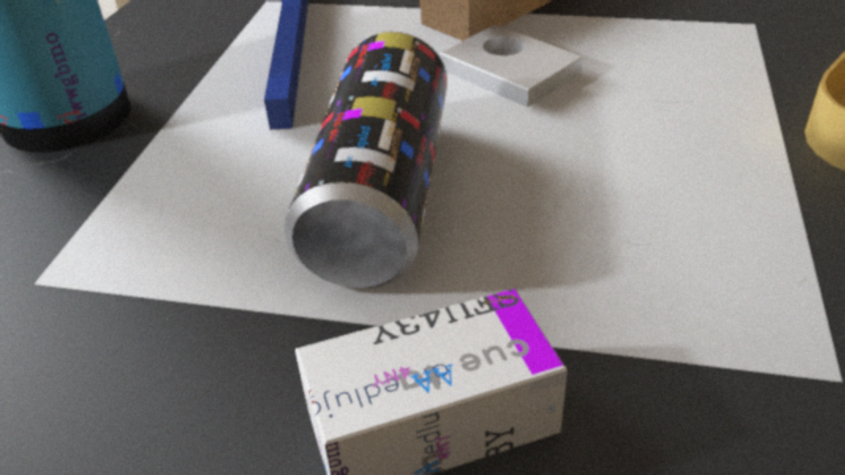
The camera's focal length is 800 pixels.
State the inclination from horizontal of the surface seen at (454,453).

90 degrees

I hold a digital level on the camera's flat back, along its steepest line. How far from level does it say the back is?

50 degrees

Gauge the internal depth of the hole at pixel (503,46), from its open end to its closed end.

8 mm

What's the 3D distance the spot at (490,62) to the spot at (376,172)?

172 mm

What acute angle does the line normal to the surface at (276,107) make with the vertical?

90 degrees

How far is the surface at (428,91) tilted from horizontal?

55 degrees

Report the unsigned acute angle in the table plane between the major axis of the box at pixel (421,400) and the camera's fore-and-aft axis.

73 degrees

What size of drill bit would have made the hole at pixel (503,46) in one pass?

24 mm

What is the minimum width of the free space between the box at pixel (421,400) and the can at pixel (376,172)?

41 mm

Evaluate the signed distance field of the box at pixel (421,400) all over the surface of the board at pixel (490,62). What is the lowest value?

175 mm

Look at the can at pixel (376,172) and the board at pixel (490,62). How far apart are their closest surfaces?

42 mm

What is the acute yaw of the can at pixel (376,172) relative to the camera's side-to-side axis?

83 degrees

